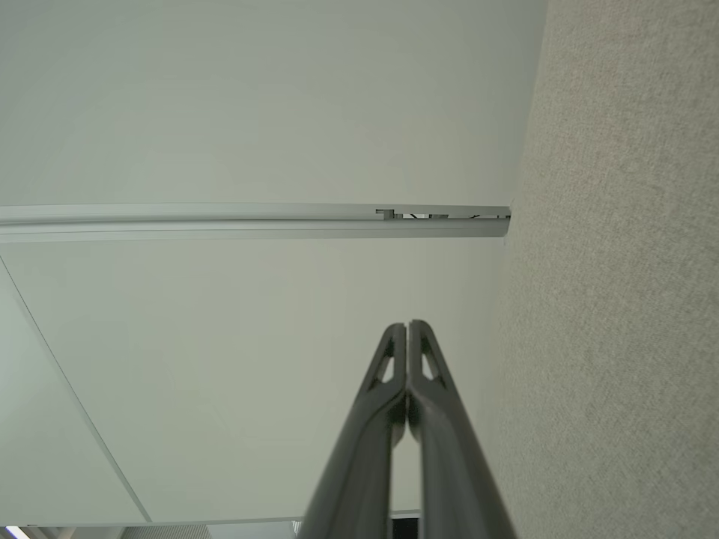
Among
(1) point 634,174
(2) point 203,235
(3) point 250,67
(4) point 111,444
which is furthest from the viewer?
(4) point 111,444

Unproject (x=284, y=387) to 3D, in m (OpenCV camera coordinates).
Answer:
(-0.177, 0.283, 0.887)

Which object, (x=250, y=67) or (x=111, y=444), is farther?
(x=111, y=444)

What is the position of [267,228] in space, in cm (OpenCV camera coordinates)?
(-17.6, -7.7, 74.5)

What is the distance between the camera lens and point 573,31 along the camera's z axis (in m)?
0.26

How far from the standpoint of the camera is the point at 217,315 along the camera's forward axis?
82.7 centimetres

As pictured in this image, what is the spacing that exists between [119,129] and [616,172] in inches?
30.65

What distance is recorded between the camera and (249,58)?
25.28 inches

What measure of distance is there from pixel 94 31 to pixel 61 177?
0.870ft

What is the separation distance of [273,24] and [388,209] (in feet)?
1.12

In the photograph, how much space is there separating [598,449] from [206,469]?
42.78 inches

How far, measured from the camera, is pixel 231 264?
0.78 metres

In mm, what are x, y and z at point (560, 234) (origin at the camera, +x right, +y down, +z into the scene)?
(144, -25, 252)

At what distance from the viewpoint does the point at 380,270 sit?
760 mm

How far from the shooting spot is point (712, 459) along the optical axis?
0.374ft

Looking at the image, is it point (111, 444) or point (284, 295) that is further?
point (111, 444)

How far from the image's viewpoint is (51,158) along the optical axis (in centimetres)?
73.1

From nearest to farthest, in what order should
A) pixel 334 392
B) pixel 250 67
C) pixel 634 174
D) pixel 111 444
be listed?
pixel 634 174 → pixel 250 67 → pixel 334 392 → pixel 111 444

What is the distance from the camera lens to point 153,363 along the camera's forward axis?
887 millimetres

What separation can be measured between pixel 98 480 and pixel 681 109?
1.42m

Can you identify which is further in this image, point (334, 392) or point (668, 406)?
point (334, 392)

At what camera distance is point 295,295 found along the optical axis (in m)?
0.80

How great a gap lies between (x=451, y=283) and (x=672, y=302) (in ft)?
2.03
